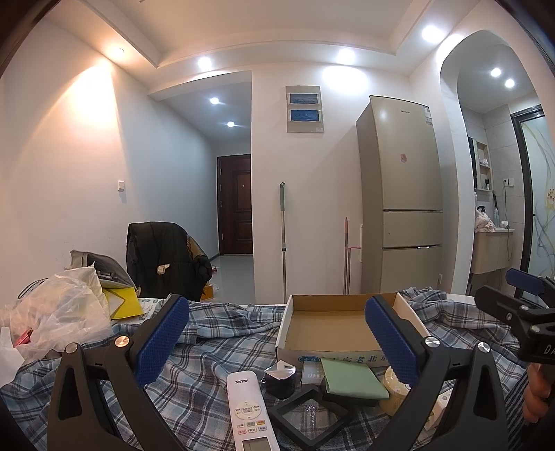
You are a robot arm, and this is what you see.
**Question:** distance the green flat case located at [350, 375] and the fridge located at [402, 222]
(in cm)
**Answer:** 129.0 centimetres.

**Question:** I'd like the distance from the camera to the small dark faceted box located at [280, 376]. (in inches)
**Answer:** 8.2 inches.

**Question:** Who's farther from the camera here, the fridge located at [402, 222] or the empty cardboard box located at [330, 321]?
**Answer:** The fridge.

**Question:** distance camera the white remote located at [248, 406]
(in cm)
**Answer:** 17.7 centimetres.

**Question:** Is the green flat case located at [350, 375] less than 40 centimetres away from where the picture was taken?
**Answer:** Yep.

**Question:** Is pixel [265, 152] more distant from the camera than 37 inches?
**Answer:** Yep.

